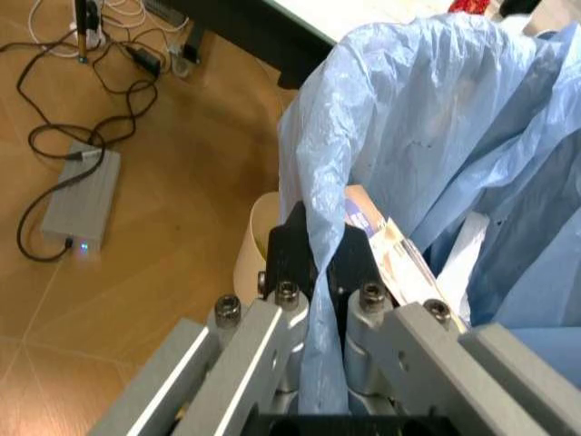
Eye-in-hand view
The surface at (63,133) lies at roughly 92.3 cm from the camera.
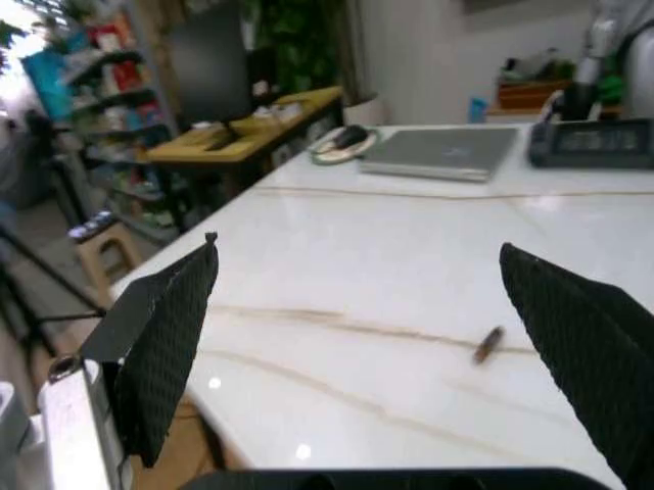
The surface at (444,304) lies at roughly 42.6 cm from the camera.
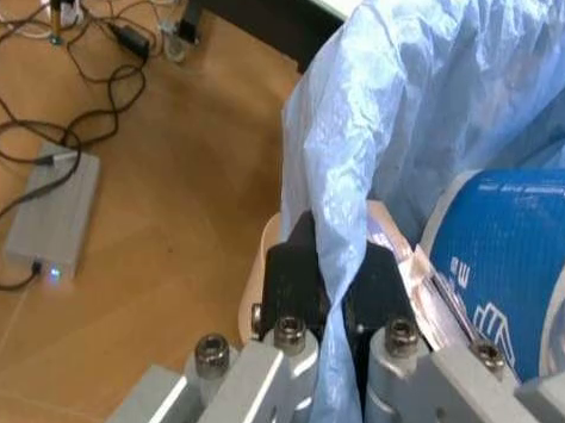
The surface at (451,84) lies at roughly 15.4 cm from the camera.
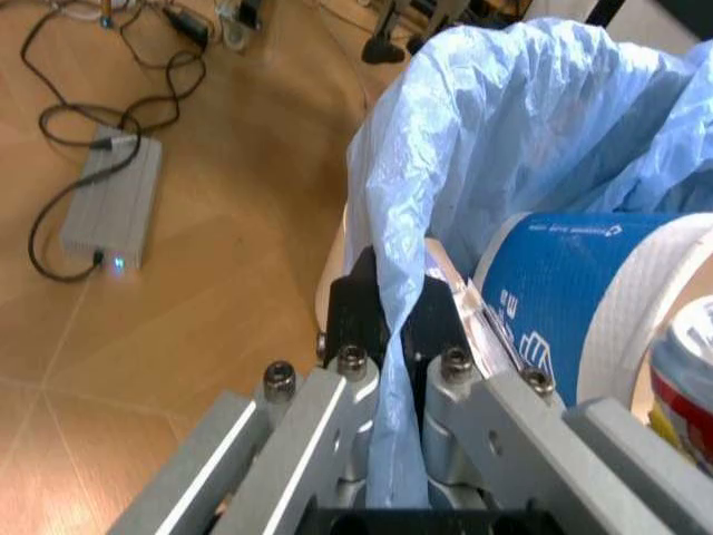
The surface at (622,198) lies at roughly 16.3 cm from the camera.
